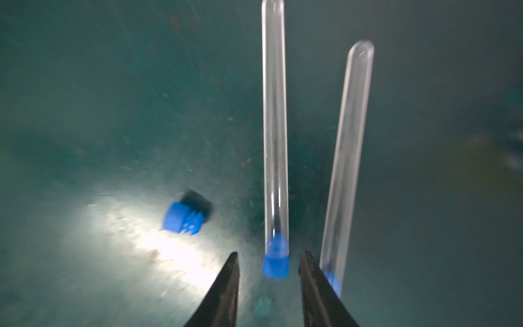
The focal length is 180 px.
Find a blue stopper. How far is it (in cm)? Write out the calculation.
Pixel: (182, 220)
Opposite edges: (166, 214), (201, 225)
Size in the image = √((201 − 166)² + (225 − 214)²) = 37 px
True size ≈ 2.2 cm
Depth = focal length × true size ÷ size in the image = 180 × 2.2 ÷ 37 = 10.7 cm
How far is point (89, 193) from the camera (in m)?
0.12
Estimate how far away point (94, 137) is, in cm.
12.2
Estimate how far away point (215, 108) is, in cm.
12.3
